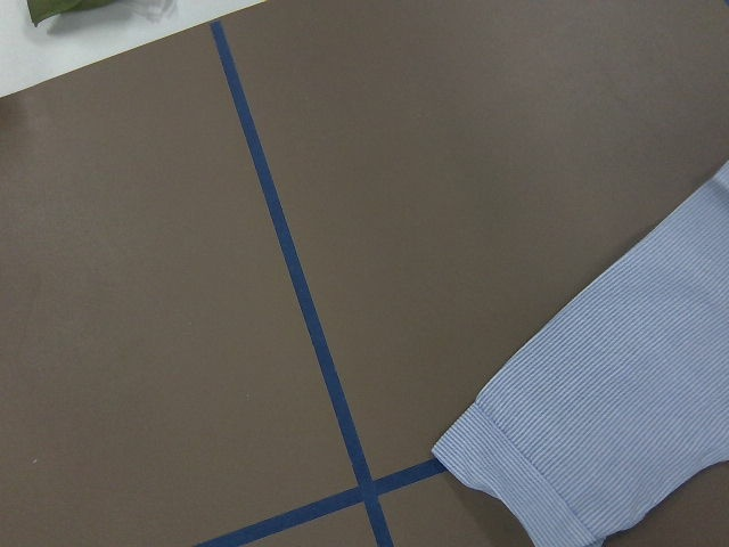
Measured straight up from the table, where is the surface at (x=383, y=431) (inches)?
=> Approximately 0.0 inches
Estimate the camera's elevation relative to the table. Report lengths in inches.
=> Approximately 15.7 inches
